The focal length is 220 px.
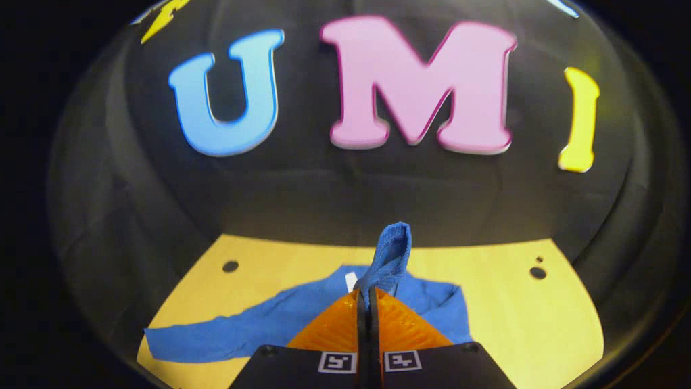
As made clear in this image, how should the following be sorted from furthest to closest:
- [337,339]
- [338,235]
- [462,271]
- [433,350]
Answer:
[338,235] → [462,271] → [337,339] → [433,350]

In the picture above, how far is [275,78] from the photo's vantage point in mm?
374

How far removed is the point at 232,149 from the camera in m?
0.460

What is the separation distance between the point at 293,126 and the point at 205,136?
234 mm

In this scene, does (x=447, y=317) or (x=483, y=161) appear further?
(x=483, y=161)

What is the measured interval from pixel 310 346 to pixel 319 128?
0.423m

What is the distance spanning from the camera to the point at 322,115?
1.342ft

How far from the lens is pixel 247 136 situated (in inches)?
17.43

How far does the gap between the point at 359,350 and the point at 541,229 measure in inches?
28.43

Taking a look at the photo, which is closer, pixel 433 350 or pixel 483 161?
pixel 433 350

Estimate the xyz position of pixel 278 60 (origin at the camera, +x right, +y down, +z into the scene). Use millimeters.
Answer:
(-144, -313, 352)

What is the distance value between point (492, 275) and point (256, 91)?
0.744 m

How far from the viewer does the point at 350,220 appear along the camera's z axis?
0.553m

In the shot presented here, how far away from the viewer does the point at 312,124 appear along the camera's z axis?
42.3 centimetres

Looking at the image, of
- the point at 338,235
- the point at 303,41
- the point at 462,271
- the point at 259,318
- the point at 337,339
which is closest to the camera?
the point at 337,339

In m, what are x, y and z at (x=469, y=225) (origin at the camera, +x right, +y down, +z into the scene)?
(0.325, 0.091, 0.498)

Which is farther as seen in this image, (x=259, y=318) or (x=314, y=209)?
(x=314, y=209)

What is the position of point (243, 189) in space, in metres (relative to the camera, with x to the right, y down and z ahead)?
(-0.276, -0.016, 0.542)

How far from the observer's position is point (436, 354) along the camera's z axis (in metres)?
0.056

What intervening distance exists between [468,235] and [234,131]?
0.666 meters

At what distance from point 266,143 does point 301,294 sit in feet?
1.330

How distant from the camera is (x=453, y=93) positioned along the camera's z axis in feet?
1.075

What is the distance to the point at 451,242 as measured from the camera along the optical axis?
0.542 m
